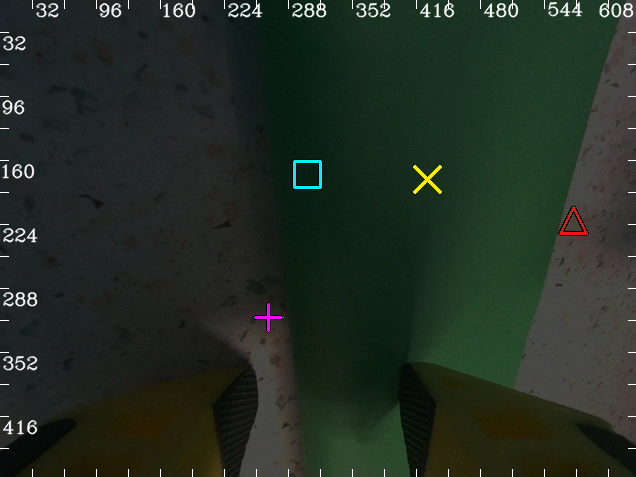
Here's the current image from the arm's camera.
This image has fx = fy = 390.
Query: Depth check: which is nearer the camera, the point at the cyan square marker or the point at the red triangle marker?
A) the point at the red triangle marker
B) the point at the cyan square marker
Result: B
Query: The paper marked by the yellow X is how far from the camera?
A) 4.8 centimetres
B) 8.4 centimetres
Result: B
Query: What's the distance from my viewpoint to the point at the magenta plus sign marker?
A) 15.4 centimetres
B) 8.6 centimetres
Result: B
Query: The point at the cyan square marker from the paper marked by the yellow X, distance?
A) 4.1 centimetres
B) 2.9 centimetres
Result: B
